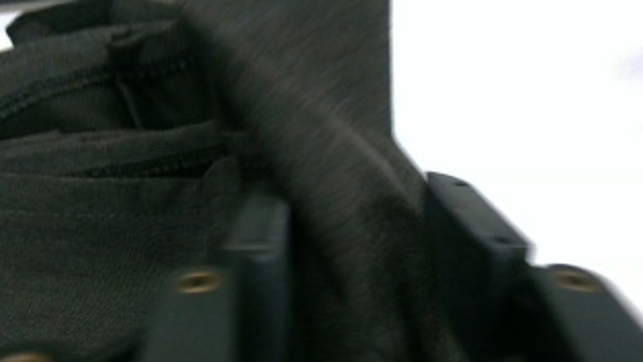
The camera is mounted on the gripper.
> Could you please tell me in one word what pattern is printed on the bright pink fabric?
None; the fabric is dark grey or black, not pink.
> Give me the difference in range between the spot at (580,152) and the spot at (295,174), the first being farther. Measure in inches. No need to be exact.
Approx. 7 inches.
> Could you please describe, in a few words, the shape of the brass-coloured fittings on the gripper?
Small and round
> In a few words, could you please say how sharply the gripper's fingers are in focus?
Blurry and out of focus
